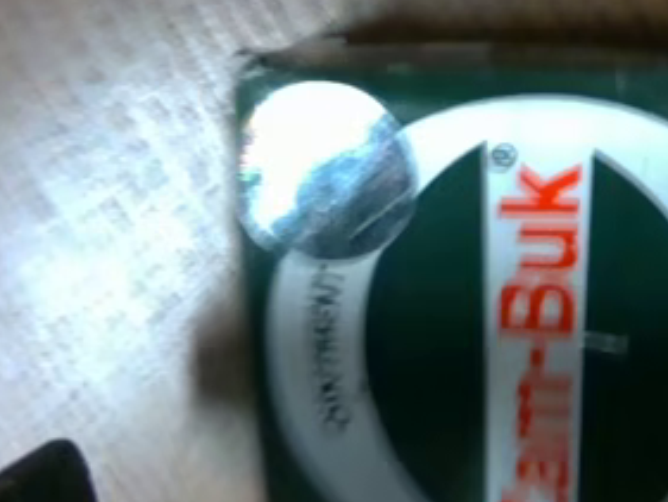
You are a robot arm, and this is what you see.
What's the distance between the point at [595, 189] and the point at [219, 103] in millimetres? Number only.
52
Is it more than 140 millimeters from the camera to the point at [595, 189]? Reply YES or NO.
NO
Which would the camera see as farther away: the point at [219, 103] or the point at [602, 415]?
point at [219, 103]
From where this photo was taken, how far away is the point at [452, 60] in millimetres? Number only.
76
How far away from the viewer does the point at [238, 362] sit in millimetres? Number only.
114
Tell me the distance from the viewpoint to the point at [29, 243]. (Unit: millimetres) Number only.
116
